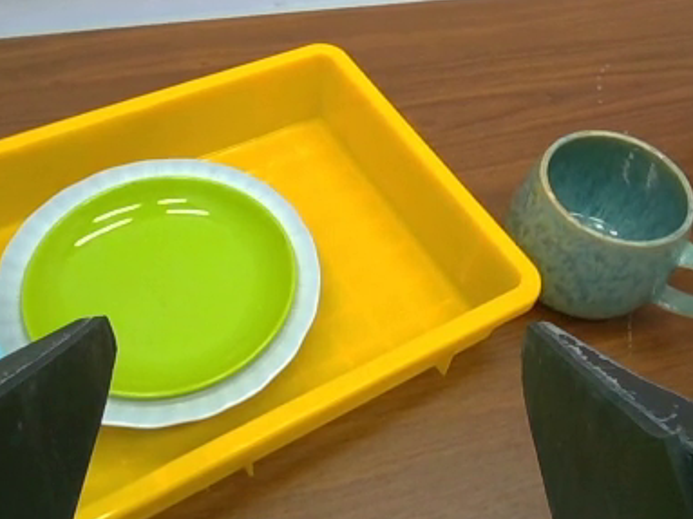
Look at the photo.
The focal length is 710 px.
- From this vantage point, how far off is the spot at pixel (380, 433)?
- I'd estimate 15.8 inches.
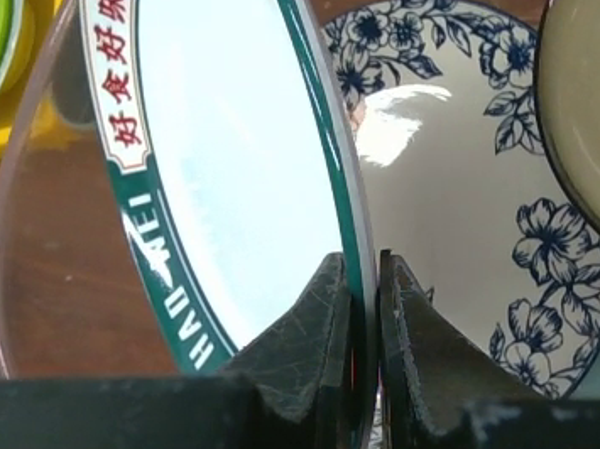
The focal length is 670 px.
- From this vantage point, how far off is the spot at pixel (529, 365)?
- I'd estimate 10.6 inches.
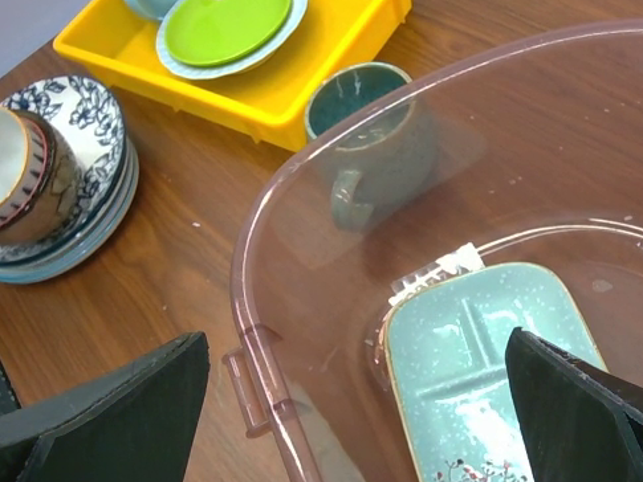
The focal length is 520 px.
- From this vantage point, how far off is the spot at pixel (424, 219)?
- I'd estimate 15.3 inches.
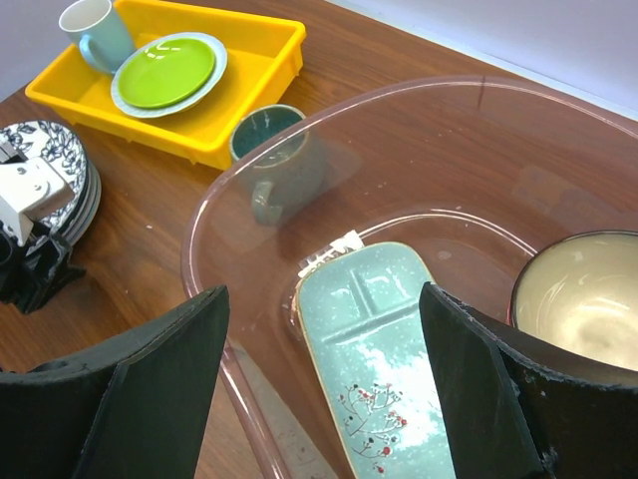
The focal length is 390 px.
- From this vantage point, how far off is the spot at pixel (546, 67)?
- I'd estimate 20.6 inches.
